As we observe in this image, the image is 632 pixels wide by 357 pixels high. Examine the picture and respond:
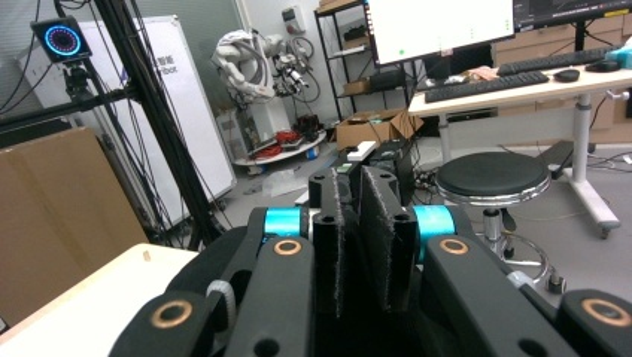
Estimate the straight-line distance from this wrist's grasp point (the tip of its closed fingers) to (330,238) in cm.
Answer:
3.3

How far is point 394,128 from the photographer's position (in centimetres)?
251.0

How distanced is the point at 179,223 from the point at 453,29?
6.074 feet

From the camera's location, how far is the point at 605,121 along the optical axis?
2.042m

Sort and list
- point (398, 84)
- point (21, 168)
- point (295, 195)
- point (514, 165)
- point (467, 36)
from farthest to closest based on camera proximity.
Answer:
point (398, 84) → point (295, 195) → point (21, 168) → point (467, 36) → point (514, 165)

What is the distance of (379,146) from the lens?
189.3 centimetres

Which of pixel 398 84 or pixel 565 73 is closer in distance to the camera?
pixel 565 73

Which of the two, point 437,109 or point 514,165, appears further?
point 437,109

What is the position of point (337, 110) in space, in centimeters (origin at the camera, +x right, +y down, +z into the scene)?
(21.9, -68.3, 329.3)

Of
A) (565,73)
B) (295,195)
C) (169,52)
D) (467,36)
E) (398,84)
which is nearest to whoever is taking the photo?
(565,73)

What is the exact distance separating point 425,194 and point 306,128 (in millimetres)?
1779

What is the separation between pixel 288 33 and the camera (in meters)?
3.426

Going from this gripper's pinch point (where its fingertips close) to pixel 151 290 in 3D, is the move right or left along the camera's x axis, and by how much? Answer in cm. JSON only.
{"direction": "left", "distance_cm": 31.7}

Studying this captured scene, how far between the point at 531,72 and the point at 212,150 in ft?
6.368

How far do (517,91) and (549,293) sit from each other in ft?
2.380

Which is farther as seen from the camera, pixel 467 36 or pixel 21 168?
pixel 21 168

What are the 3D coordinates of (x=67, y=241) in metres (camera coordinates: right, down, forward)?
(-1.307, 0.337, 1.693)

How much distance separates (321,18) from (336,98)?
0.806 metres

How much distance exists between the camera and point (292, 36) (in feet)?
11.207

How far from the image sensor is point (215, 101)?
126.84 inches

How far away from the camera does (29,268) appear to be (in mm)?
1573

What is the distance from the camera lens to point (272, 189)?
8.479 ft

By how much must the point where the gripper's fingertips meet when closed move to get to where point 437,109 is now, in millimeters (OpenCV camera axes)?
(463, -274, 1143)

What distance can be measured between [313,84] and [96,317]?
124.76 inches

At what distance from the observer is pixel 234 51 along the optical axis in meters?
2.805

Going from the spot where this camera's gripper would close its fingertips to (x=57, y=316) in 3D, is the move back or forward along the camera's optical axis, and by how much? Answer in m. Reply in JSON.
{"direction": "forward", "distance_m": 0.494}

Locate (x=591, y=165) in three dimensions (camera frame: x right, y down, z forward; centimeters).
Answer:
(156.9, -6.9, 183.5)
